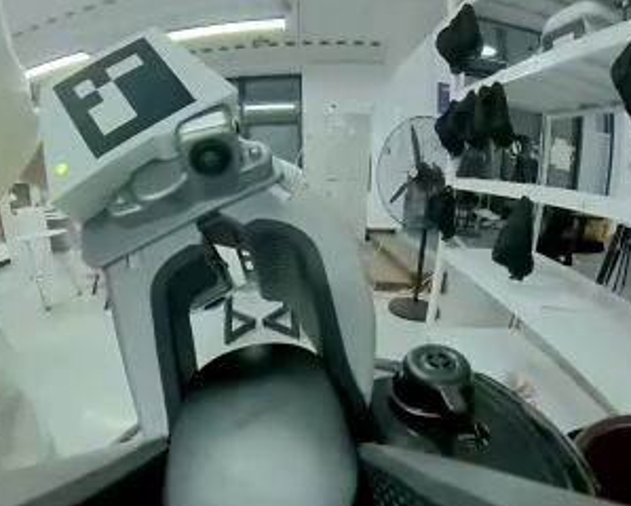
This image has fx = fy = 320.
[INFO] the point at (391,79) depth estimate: 4.371 m
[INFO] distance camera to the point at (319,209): 0.149 m
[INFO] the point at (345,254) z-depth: 0.140 m
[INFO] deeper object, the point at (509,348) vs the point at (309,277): The point at (509,348)
